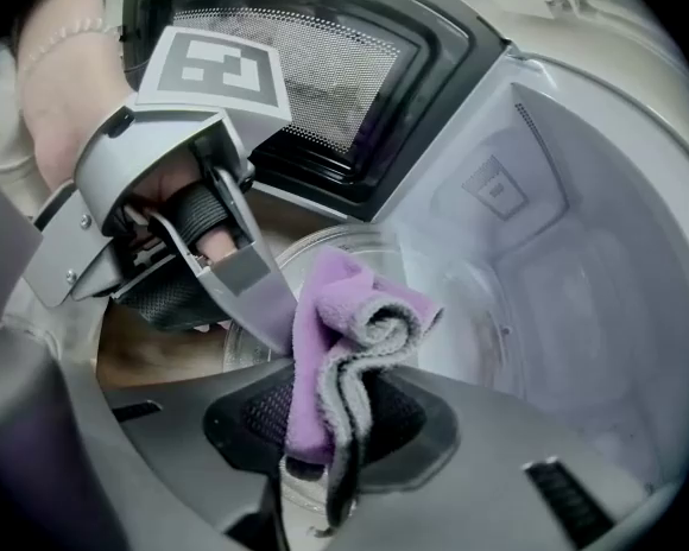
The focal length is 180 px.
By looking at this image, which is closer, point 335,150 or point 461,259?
point 335,150

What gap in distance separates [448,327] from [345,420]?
0.139m

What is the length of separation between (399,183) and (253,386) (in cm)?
20.4

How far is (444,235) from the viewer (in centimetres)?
23.1

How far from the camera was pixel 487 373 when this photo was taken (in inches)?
6.52

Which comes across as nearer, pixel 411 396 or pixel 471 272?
pixel 411 396

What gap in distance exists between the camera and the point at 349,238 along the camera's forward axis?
0.164 m

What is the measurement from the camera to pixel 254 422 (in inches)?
2.54

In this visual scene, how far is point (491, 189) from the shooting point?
0.611ft

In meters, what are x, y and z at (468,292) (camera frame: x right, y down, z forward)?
(0.160, 0.023, 0.207)

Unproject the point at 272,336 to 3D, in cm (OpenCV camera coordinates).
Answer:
(-3.4, 3.0, 8.1)

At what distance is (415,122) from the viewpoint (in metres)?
0.118

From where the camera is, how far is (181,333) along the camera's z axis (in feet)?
0.382

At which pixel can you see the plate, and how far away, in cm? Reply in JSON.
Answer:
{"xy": [239, 349], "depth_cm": 10.7}

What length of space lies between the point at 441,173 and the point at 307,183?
0.141m

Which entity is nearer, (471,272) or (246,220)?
(246,220)

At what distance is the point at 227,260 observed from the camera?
0.192 feet

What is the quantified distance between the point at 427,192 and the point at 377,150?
0.069 metres

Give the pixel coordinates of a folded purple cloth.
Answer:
[334,348]
